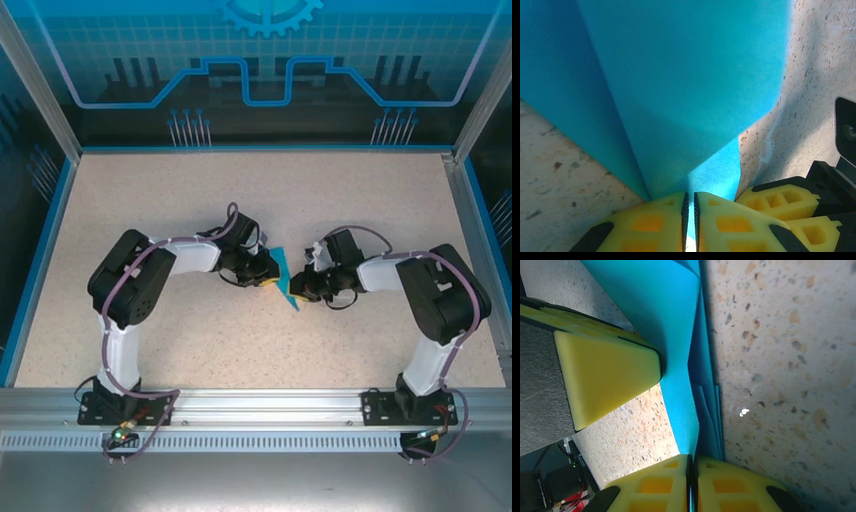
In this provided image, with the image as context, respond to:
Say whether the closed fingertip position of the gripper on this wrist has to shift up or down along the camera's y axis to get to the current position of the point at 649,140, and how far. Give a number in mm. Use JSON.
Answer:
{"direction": "up", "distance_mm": 29}

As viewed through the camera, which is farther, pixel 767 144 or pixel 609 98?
pixel 767 144

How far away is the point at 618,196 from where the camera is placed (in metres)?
0.07

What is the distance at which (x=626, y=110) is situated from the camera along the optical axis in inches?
2.34

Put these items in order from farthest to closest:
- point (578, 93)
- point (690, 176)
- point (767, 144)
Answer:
1. point (767, 144)
2. point (690, 176)
3. point (578, 93)

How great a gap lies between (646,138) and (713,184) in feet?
0.18

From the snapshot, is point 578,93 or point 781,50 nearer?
point 578,93

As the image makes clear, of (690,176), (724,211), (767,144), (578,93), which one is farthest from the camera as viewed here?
(767,144)

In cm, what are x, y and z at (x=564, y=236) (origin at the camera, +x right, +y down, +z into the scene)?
(-3.7, 3.3, 6.0)

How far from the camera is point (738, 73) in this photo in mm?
88

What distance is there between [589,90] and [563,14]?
17 millimetres

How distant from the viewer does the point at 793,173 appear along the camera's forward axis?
0.731 ft

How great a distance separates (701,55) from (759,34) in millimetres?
37

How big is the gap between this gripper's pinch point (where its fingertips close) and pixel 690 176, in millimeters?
12

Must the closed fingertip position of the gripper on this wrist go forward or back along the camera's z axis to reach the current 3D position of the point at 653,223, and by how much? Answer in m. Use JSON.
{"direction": "back", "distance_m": 0.023}

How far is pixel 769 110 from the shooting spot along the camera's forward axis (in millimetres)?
125

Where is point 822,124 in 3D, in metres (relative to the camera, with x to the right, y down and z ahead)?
(0.157, -0.002, 0.237)

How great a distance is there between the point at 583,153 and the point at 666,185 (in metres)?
0.04

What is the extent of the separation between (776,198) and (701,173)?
2.61 inches

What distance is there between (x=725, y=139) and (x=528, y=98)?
0.08 meters

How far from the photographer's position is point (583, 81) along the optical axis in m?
0.05

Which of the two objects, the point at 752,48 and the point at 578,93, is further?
the point at 752,48

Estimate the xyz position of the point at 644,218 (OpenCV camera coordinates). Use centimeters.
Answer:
(-1.5, 3.2, 6.9)

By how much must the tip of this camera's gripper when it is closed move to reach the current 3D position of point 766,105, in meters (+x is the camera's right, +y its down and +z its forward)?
(0.045, -0.046, 0.026)

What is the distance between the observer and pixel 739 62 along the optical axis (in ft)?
0.28

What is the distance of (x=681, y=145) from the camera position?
3.13 inches

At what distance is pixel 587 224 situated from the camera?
6.4 cm
